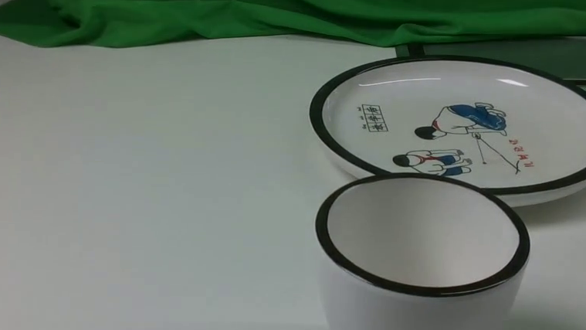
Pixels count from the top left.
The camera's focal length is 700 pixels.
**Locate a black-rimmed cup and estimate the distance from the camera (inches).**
414,311, 9.0 inches

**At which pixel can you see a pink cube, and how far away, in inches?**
No pink cube in view, so I can't say.

